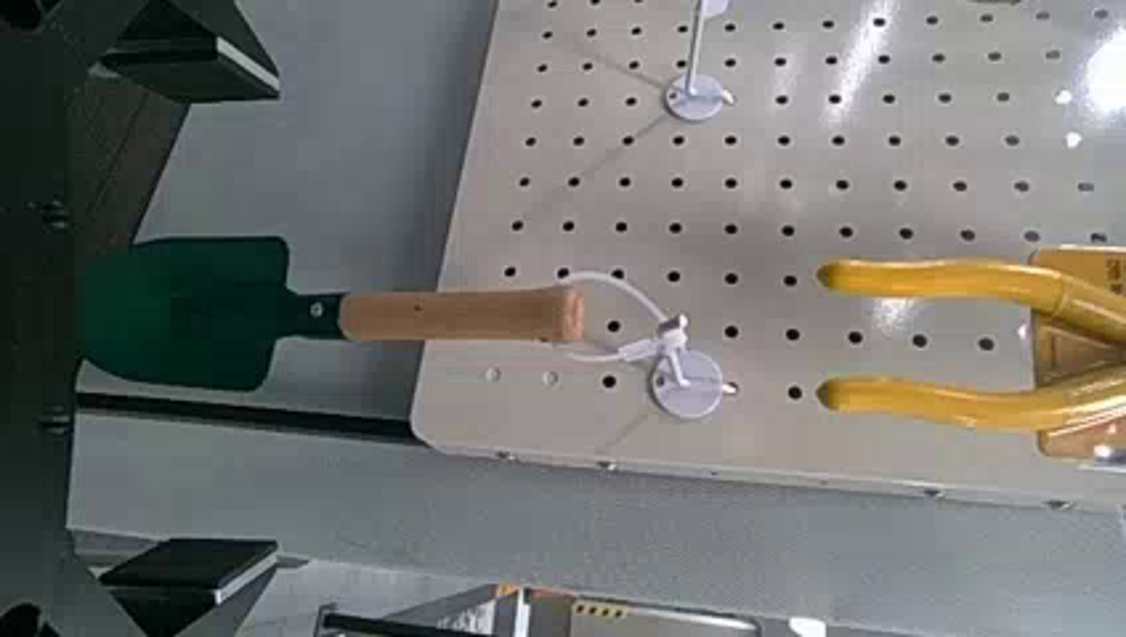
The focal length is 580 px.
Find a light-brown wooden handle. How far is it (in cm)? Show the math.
Location: (527, 314)
Opposite edges: (462, 293), (462, 338)
Apparent size = 338 − 293 = 45 px
Real size ≈ 1.6 cm
Distance = focal length × real size ÷ apparent size = 580 × 1.6 ÷ 45 = 20.6 cm
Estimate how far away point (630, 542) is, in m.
0.286
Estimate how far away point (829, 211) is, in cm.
30.0
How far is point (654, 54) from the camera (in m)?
0.356
